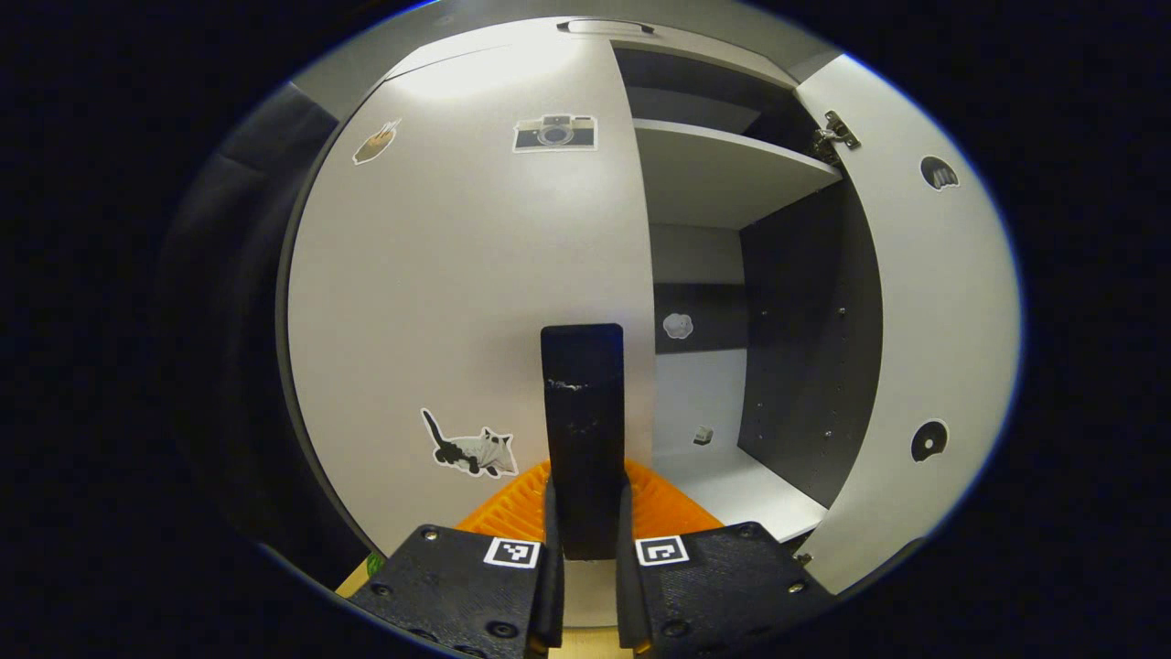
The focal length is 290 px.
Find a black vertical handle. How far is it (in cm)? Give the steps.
Position in the image: (579, 346)
Endpoints: (548, 443), (623, 441)
Apparent size = √((623 − 548)² + (443 − 441)²) = 75 px
True size ≈ 2.8 cm
Distance from the camera = focal length × true size ÷ apparent size = 290 × 2.8 ÷ 75 = 10.8 cm
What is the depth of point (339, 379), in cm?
13.3
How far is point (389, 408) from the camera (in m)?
0.135
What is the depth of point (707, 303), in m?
0.433
